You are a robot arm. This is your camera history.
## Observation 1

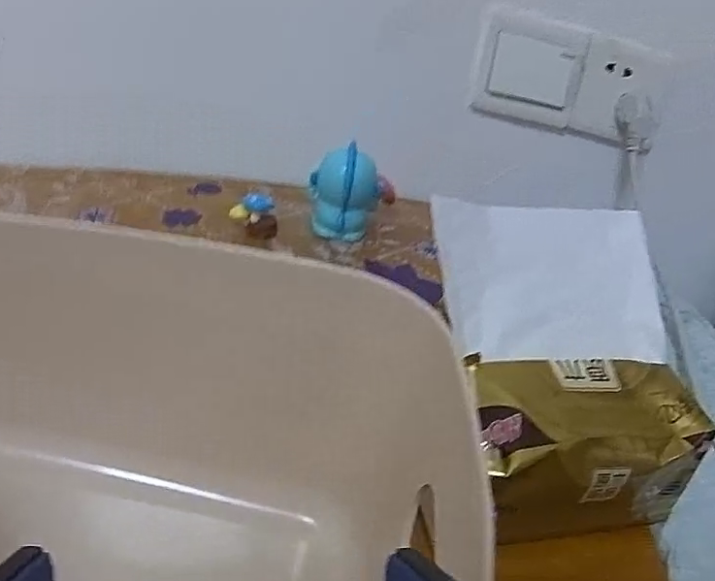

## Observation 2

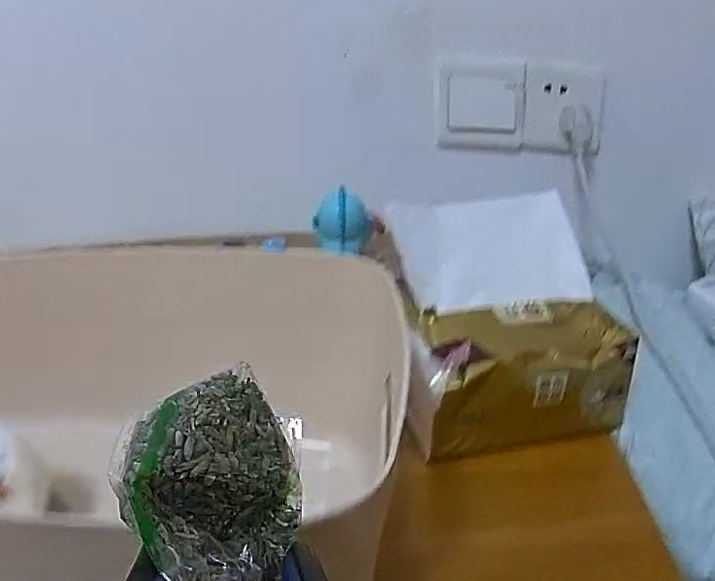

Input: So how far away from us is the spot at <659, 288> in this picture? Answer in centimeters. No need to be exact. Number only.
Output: 56
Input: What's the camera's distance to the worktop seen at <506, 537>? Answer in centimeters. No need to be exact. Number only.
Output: 35
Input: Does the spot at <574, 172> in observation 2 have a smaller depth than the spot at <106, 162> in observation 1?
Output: no
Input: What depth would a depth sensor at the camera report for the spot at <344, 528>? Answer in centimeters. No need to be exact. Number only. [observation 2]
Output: 20
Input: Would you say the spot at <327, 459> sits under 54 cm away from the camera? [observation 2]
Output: yes
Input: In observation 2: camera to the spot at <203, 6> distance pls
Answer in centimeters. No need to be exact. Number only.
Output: 62
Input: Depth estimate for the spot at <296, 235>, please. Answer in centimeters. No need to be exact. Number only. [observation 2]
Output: 72
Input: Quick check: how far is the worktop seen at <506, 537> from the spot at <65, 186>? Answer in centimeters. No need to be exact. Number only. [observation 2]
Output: 55
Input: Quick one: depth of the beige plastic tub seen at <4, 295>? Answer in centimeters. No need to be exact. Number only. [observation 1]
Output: 26
